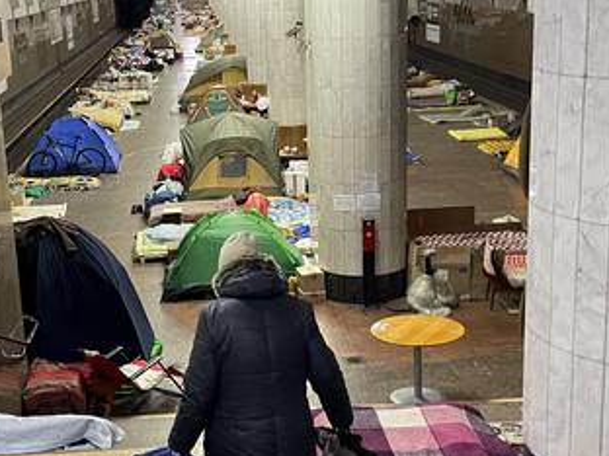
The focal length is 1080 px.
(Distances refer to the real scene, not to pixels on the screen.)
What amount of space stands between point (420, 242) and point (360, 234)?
73 cm

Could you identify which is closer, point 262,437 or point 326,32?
point 262,437

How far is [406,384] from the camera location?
31.6ft

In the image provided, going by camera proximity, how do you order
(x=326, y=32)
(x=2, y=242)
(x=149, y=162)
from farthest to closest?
(x=149, y=162), (x=326, y=32), (x=2, y=242)

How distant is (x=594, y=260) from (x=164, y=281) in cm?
840

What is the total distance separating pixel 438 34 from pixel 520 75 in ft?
24.8

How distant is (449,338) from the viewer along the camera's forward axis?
27.3 ft

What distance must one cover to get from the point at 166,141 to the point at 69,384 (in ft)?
50.2

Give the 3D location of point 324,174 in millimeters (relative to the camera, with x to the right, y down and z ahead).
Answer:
(216, -592, 12087)

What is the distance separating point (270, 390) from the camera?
4.05 meters

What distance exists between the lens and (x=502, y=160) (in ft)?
60.4

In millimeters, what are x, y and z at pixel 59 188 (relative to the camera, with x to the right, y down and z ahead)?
(-4364, -720, 18919)

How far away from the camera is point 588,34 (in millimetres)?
4747

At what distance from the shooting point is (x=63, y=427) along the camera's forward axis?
719 centimetres

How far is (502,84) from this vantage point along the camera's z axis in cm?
2602

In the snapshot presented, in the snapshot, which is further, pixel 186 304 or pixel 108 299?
pixel 186 304

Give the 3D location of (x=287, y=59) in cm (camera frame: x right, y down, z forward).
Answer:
(-34, -327, 2116)

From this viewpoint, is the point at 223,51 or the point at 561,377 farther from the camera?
the point at 223,51

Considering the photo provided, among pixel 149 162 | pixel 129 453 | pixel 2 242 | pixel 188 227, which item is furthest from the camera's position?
pixel 149 162

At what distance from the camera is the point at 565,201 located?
5.01m

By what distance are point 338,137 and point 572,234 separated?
7.01 metres

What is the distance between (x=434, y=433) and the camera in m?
5.91

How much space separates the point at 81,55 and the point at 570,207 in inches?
1534
